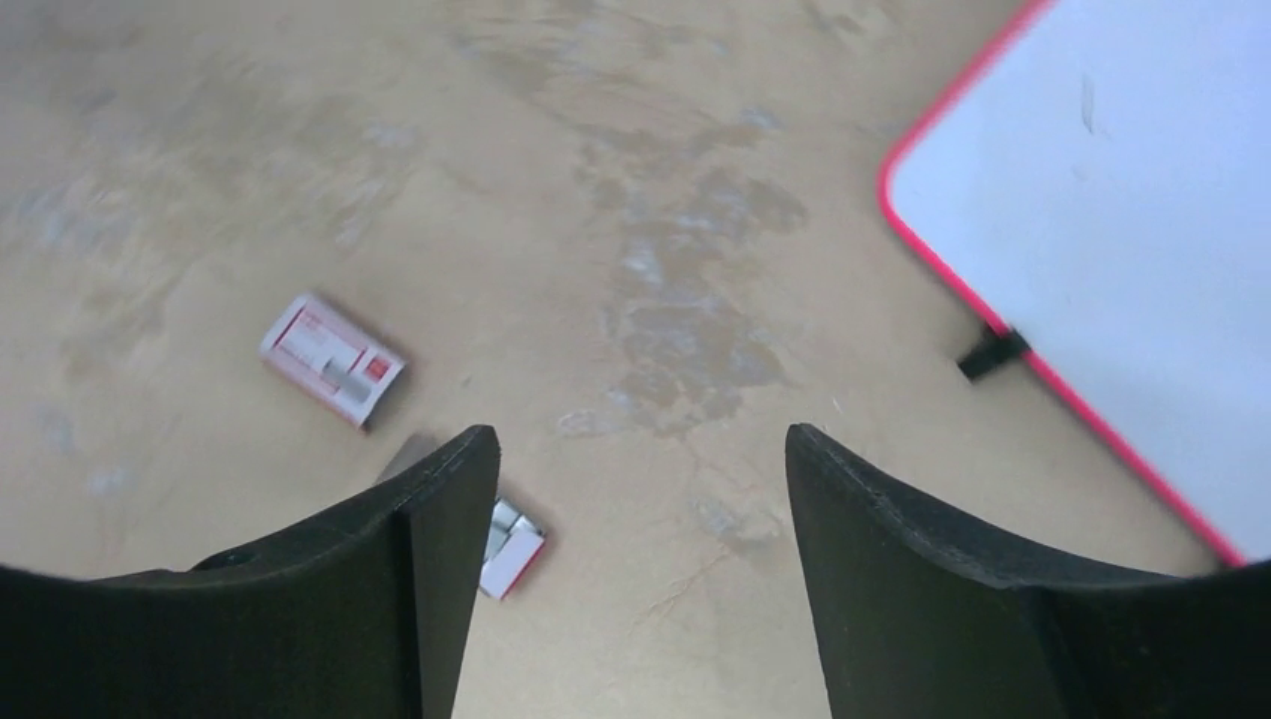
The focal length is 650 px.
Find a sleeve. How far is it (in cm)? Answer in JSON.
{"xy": [331, 357], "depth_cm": 32.1}
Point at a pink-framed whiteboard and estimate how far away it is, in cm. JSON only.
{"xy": [1109, 195], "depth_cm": 25.3}
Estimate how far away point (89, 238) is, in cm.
35.3
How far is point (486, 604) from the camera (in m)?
0.313
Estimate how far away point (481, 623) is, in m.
0.312
